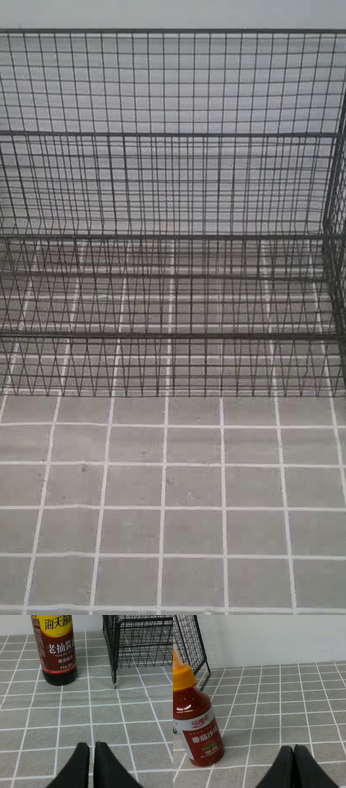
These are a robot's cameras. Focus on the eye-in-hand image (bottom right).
distance from camera to the red sauce bottle at x=196, y=723? Measure in mm. 286mm
distance from camera to the spot at x=181, y=701? Measure in mm. 273mm
distance from camera to the spot at x=222, y=752? Measure in mm. 339mm
distance from camera to the spot at x=236, y=670? Measure in mm. 589mm
distance from camera to the spot at x=311, y=767? Measure in mm. 87mm
distance from camera to the spot at x=214, y=643? Measure in mm. 570mm
please estimate depth for the spot at x=261, y=652
Measure in mm. 574mm
Tell me how far into the scene the spot at x=198, y=691 sits, measured from the camera. Measure in mm. 289mm
